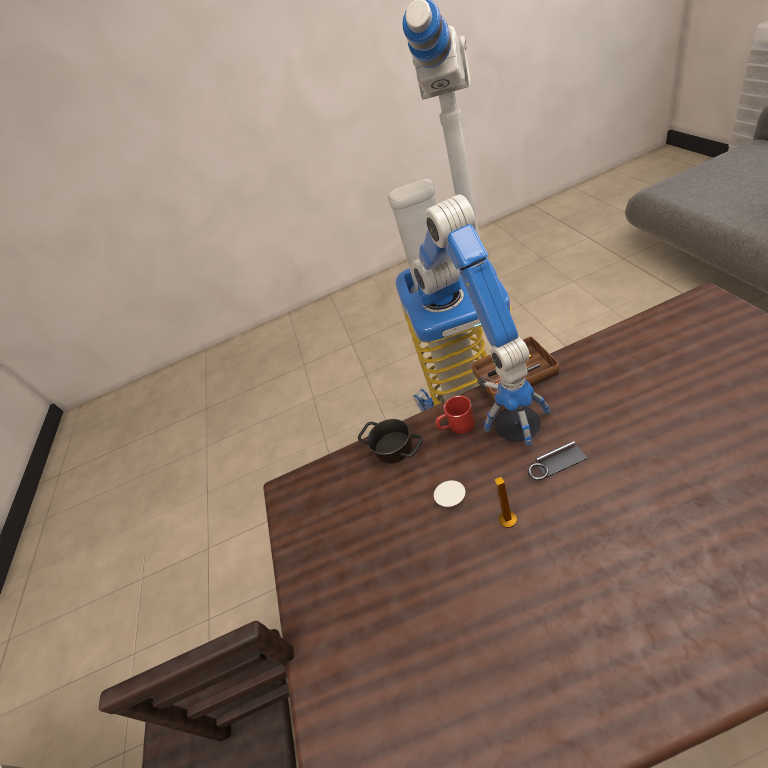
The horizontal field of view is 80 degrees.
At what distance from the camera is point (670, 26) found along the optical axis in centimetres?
316.0

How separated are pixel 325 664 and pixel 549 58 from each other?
3705mm

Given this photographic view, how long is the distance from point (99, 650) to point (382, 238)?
3031mm

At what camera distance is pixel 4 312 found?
301.8 centimetres

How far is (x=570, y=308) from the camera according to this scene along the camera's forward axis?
2.707 meters

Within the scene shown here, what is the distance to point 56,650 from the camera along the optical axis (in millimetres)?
2129

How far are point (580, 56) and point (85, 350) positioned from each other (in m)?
4.088

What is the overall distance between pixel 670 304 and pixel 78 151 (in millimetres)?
3118

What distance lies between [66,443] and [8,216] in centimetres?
154.3

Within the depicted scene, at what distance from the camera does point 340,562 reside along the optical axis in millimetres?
1171

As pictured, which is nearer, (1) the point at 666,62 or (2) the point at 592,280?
(2) the point at 592,280

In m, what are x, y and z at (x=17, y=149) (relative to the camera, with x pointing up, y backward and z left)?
(1.309, -2.523, 2.046)

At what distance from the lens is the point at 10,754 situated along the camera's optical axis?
1858 mm

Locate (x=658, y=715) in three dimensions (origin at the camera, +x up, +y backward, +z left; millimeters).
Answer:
(-584, -797, -484)

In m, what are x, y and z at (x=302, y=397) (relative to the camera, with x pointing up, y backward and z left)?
(-0.086, -2.862, 0.516)

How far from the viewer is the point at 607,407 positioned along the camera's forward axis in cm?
125.7

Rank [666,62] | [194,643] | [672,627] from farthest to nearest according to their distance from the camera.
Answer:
[666,62] → [194,643] → [672,627]

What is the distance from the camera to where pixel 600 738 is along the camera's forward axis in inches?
31.42

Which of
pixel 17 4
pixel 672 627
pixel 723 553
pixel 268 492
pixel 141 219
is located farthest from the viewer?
pixel 141 219

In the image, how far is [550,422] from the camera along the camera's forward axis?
4.191 ft

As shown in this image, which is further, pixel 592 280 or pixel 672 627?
pixel 592 280

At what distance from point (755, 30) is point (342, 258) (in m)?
2.879

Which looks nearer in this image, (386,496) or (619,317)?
(386,496)
